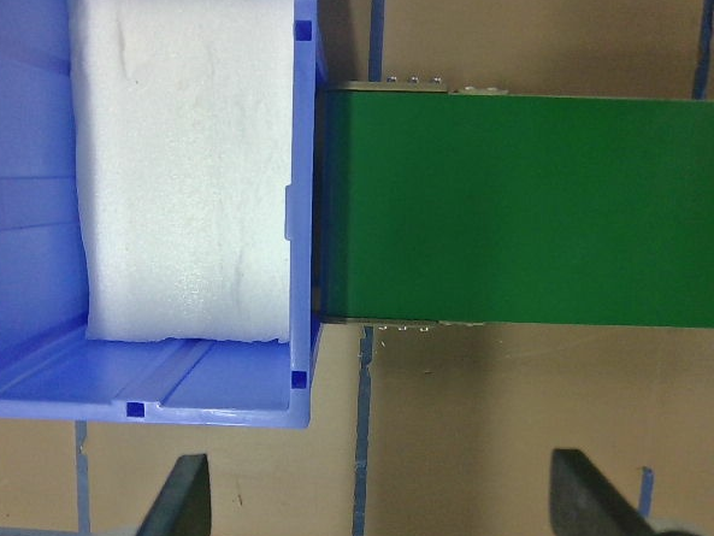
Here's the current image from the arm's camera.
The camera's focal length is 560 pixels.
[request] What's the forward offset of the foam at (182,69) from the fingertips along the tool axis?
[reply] 25.2 centimetres.
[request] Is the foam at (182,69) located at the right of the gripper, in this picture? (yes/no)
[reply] No.
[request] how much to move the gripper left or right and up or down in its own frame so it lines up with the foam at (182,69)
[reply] Left: 11.8 centimetres, then up: 17.0 centimetres.
